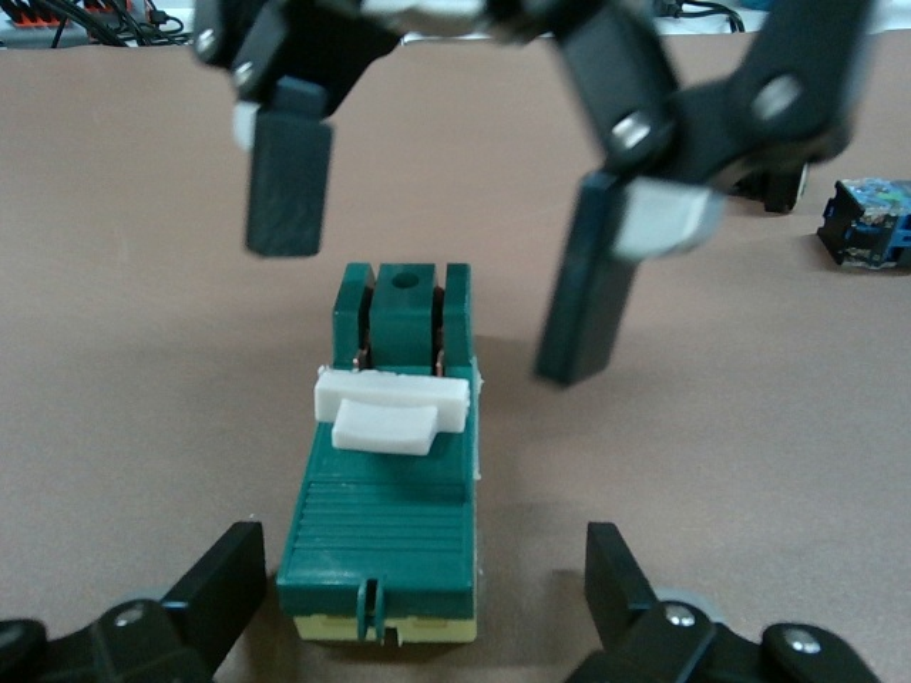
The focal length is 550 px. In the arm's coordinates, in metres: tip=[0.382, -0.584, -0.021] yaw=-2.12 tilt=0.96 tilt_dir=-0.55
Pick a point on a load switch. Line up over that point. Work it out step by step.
Load switch: at (387, 484)
Where the gripper would land: (425, 556)
Offset right in the image ≈ -0.006 m
Offset up in the image ≈ -0.005 m (as if seen from straight overhead; perspective puts the point's pixel above the landing spot)
Image right, in the arm's axes = (cos(yaw), sin(yaw)) = (cos(-2.12), sin(-2.12)) = (-0.522, -0.853)
Image up, in the arm's axes = (-sin(yaw), cos(yaw)) = (0.853, -0.522)
Move = offset right × image right + offset up × image up = -0.006 × (-0.522, -0.853) + (-0.005) × (0.853, -0.522) = (-0.001, 0.008) m
Target = tip + move = (0.382, -0.584) + (-0.001, 0.008) = (0.381, -0.576) m
Length of the move = √((-0.001)² + 0.008²) = 0.008 m
Lined up to begin with (within 0.02 m)? 0.008 < 0.02, so yes
